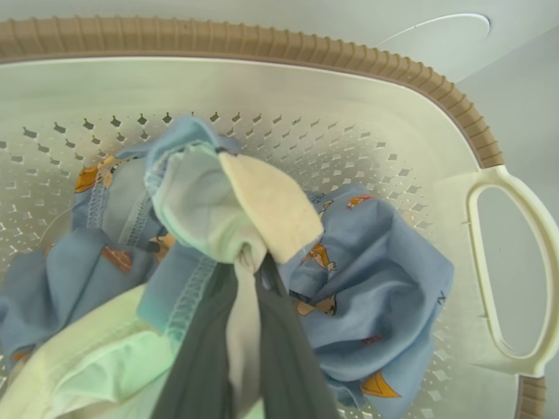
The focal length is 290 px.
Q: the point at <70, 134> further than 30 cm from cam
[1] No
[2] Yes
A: 1
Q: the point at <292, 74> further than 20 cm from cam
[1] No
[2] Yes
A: 1
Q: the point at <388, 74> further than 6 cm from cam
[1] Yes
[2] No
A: 1
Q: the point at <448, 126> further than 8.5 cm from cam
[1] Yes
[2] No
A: 1
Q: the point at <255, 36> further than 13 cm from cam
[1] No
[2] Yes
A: 1
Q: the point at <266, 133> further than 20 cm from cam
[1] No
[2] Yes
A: 1
